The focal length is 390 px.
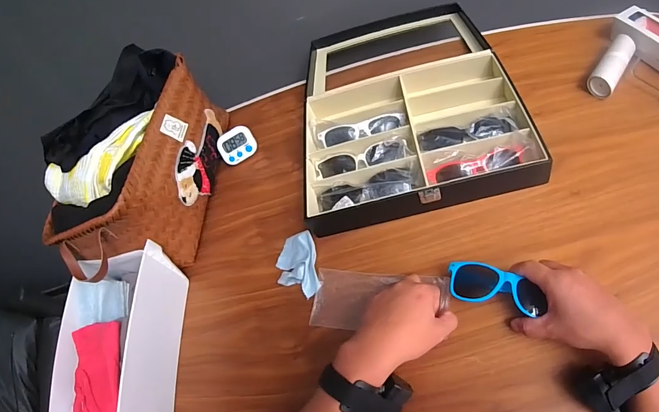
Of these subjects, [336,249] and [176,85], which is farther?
[176,85]

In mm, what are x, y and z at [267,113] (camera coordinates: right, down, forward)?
(-125, -181, 738)

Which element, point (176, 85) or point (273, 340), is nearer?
point (273, 340)

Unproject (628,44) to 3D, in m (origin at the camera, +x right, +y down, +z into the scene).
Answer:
(0.499, -0.291, 0.465)

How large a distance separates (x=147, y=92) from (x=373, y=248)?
1.596 feet

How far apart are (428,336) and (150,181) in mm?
427

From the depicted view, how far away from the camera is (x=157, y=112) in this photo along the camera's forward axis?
1.875 ft

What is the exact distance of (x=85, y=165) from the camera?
51.8 cm

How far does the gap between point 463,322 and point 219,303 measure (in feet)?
1.152

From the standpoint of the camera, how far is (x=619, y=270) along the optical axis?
0.357 meters

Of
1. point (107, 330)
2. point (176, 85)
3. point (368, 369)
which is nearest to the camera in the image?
point (368, 369)

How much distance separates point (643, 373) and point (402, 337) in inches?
9.39

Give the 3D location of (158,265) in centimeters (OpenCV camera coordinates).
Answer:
(-25.4, 8.4, 52.4)

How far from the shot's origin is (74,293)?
0.543m

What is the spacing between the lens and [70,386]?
468 millimetres

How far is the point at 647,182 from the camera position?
0.389 metres

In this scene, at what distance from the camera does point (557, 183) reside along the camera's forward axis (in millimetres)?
444

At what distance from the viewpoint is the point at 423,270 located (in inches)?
18.04

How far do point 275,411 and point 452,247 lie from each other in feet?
1.011

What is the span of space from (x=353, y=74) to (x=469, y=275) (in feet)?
1.472

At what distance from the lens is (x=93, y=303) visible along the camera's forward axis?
0.544 metres

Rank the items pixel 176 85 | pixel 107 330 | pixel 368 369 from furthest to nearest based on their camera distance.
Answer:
pixel 176 85 > pixel 107 330 > pixel 368 369
